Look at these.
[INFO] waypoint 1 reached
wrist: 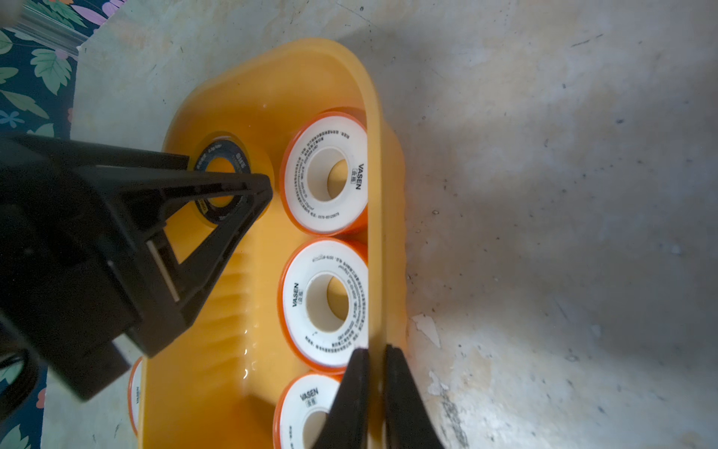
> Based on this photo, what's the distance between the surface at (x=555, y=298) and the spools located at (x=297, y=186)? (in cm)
14.1 cm
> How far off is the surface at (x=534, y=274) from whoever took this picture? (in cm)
12.4 cm
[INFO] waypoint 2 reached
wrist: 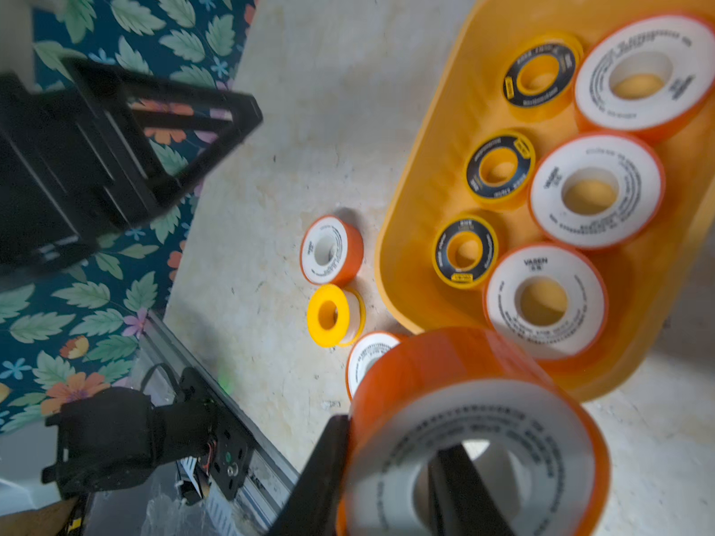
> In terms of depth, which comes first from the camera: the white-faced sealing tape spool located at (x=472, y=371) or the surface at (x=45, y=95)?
the white-faced sealing tape spool located at (x=472, y=371)
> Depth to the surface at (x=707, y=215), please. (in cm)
11.4 cm
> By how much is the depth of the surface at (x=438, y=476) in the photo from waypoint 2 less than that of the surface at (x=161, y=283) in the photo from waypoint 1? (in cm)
2.8 cm
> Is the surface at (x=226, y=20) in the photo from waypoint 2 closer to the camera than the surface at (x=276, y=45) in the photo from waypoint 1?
no
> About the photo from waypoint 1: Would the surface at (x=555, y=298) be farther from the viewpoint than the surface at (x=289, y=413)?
no
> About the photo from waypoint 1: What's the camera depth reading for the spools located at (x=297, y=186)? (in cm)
14.3 cm
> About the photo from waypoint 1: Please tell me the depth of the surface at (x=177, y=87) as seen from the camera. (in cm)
29.3 cm
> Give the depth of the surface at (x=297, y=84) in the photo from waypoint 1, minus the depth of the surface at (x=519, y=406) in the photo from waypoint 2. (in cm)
7.1 cm
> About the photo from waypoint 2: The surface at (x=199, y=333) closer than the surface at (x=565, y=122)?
no
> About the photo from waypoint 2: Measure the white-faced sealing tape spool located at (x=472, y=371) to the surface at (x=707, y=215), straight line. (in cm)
13.3 cm
